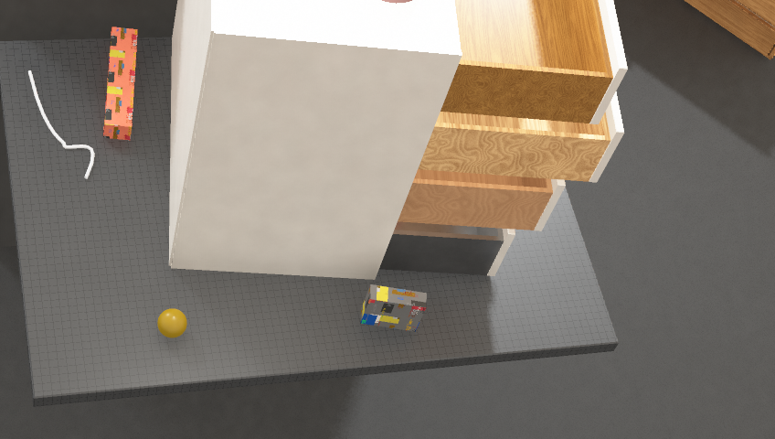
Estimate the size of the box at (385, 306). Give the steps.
Real size ≈ 9.3 cm
Endpoints: (363, 303), (423, 312)
Size in pixels = √((423 − 363)² + (312 − 303)²) = 61 px
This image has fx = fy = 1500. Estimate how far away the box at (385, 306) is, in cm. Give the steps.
Depth = focal length × real size ÷ size in pixels = 1500 × 9.3 ÷ 61 = 228.7 cm
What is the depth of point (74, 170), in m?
2.345
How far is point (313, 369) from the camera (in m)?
2.236
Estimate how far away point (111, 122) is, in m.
2.368
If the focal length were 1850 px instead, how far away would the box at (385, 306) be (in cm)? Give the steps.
Depth = focal length × real size ÷ size in pixels = 1850 × 9.3 ÷ 61 = 282.0 cm
